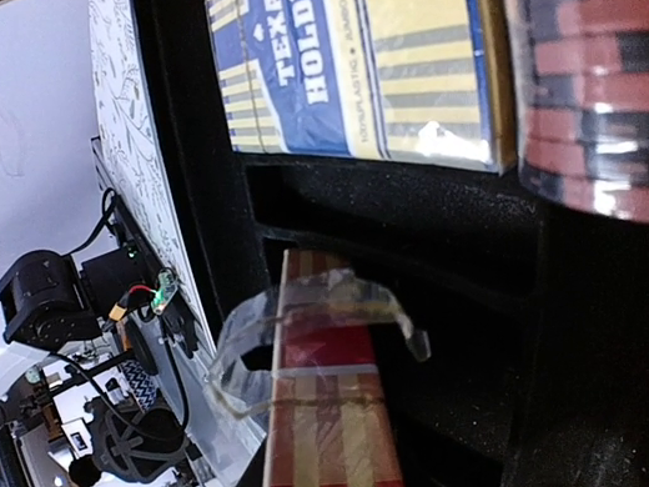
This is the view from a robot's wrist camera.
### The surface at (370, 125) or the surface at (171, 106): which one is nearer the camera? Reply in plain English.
The surface at (370, 125), by the look of it.

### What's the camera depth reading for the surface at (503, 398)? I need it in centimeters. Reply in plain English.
It's roughly 10.2 cm from the lens.

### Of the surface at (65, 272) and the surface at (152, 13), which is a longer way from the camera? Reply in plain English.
the surface at (65, 272)

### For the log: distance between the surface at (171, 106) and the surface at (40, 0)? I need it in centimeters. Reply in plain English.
It comes to 36.4 cm.

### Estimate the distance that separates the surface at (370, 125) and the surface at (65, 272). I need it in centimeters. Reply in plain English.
Somewhere around 37.1 cm.

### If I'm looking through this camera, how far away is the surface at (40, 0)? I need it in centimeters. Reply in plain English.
The surface at (40, 0) sits about 33.5 cm away.

